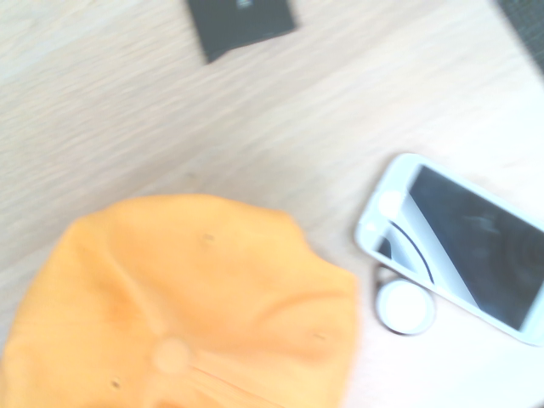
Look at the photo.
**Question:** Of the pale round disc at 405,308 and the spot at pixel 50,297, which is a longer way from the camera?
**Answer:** The pale round disc at 405,308.

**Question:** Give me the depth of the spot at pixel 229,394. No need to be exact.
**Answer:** 9 inches.

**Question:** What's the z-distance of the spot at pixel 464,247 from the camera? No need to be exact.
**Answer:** 12 inches.

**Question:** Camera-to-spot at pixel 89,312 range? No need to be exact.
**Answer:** 10 inches.

